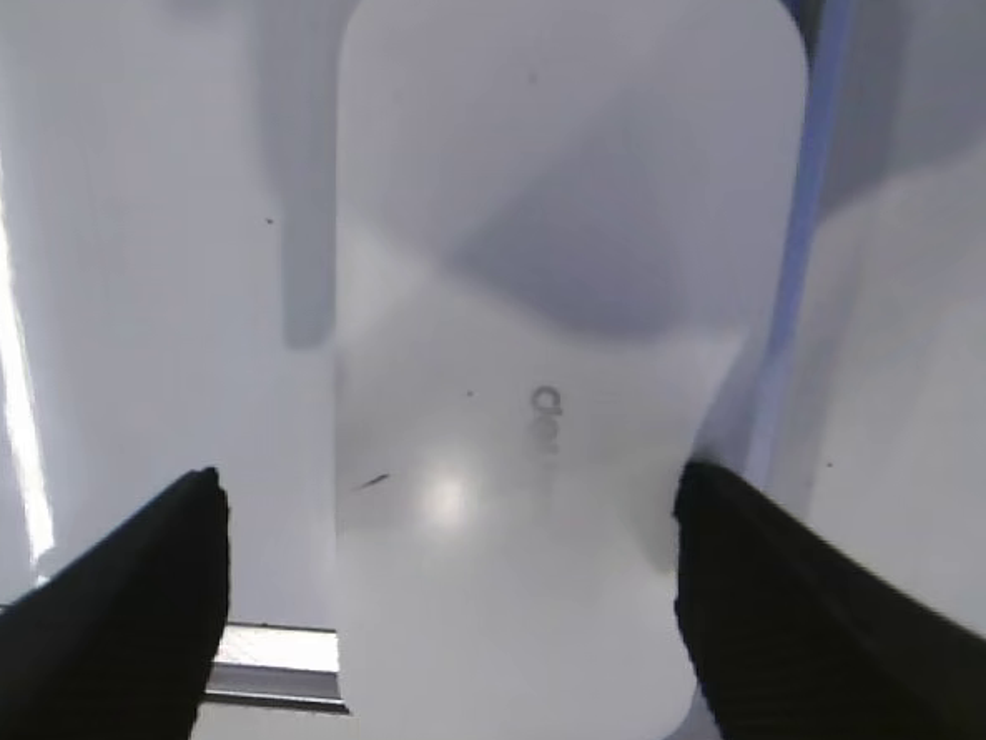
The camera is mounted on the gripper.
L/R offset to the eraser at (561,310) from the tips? For the eraser at (561,310): 1.6 centimeters to the right.
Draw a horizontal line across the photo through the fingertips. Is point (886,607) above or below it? In the photo, point (886,607) is below the fingertips.
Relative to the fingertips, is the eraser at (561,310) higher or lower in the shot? The eraser at (561,310) is higher in the shot.
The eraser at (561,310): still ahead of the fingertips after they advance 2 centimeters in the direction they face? No.
